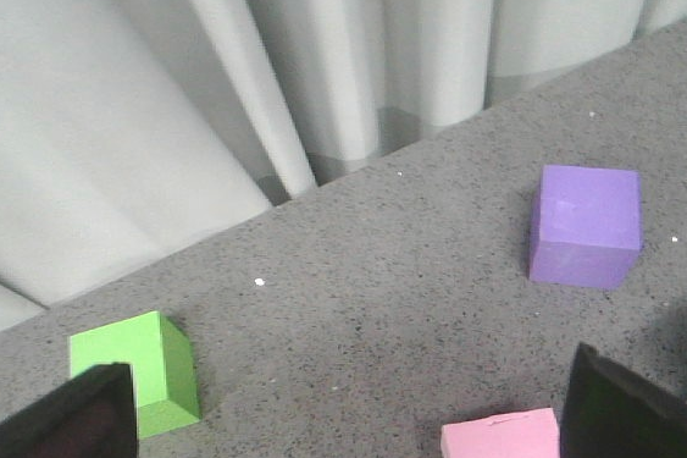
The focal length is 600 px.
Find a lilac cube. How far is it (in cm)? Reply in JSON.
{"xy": [585, 238], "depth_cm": 37.4}
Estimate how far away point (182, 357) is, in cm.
40.8
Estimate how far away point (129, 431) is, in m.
0.093
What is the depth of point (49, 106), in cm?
33.4
